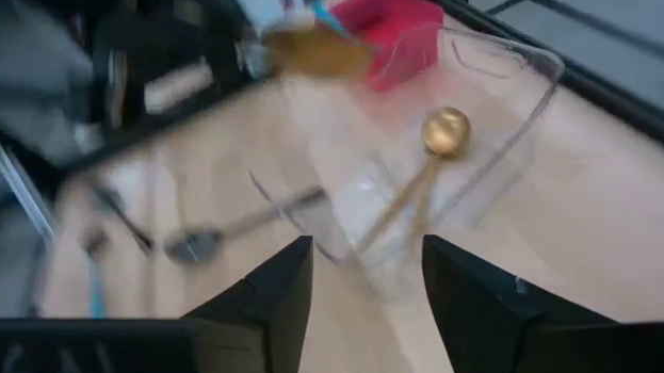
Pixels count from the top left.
Prompt: Depth comparison between pixel (151, 25) and pixel (292, 178): which is farther?
Response: pixel (292, 178)

Prompt: Does pixel (515, 346) sit beyond the 10 centimetres mark from the camera? True or false?
Response: False.

Prompt: Looking at this photo, what's the depth of pixel (553, 198)? I need it in cm. No need to be exact. Leave out the unit.
Response: 32

Prompt: Tell me the distance from the viewpoint to pixel (297, 86). I need it in cm. No need to be exact. Leave out the unit.
Response: 56

Prompt: Need depth of pixel (15, 299) from the camera. I need it in cm. No need to be exact. Leave out the unit.
Response: 46

Prompt: What's the distance to pixel (261, 18) from the camera position? I need it in cm. No need to be exact. Leave out the unit.
Response: 22

